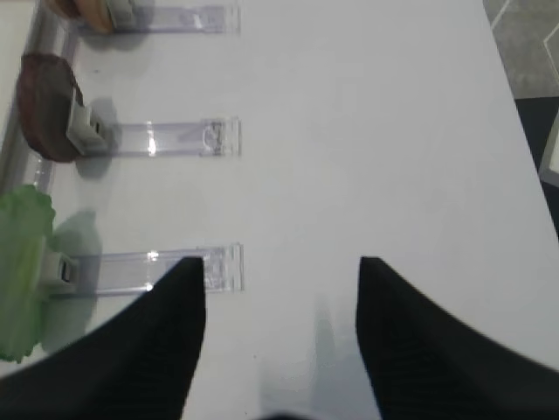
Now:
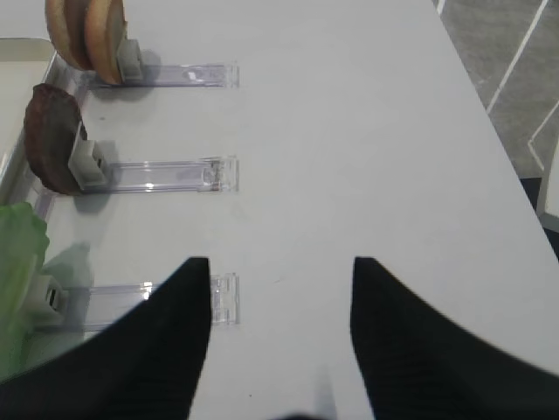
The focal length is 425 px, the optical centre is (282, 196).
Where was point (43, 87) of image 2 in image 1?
[32, 59]
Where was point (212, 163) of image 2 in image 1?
[214, 124]
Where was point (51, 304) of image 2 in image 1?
[64, 277]
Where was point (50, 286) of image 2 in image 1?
[60, 261]
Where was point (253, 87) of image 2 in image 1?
[255, 33]
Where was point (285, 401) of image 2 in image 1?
[284, 364]
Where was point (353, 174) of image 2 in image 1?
[357, 136]
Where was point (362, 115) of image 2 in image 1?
[370, 68]
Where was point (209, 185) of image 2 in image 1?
[211, 149]
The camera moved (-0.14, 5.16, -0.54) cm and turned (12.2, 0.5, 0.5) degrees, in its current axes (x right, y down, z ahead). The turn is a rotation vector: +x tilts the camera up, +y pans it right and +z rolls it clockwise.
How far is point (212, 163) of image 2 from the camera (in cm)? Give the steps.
Same point in image 1: (214, 124)
Lens distortion: small
Corrected for the turn = (214, 124) rotated by (-12.2, -0.5, -0.5) degrees = (211, 216)
Parallax in y = 216 - 163 = 53 px
Pixels from centre = 216 - 196 = 20 px
Depth = (focal length * move down - pixels from centre * move ahead) / parallax = (425 * 5.16 - 20 * (-0.54)) / 53 = (2193 - (-10.8)) / 53 = 2203.8 / 53 = 41.6 cm
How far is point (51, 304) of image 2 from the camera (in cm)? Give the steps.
Same point in image 1: (64, 277)
Lens distortion: small
Corrected for the turn = (64, 277) rotated by (-12.2, -0.5, -0.5) degrees = (45, 379)
Parallax in y = 379 - 304 = 75 px
Pixels from centre = 379 - 196 = 183 px
Depth = (focal length * move down - pixels from centre * move ahead) / parallax = (425 * 5.16 - 183 * (-0.54)) / 75 = (2193 - (-98.82)) / 75 = 2291.82 / 75 = 30.6 cm
